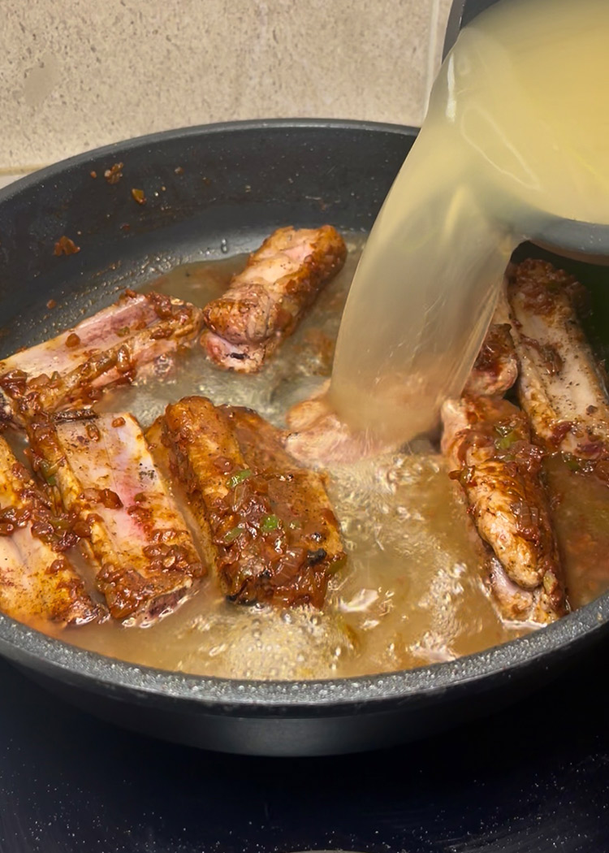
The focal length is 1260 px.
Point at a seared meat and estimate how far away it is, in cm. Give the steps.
Position in the image: (507, 502)
Opposite edges: (472, 398), (544, 621)
Span in the image = √((544 - 472)² + (621 - 398)²) = 234 px
Actual span ≈ 8.0 cm
Depth = focal length · actual span / span in the image = 1260 · 8.0 / 234 = 43.1 cm
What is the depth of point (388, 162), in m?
0.541
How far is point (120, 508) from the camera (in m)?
0.428
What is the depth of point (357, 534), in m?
0.438
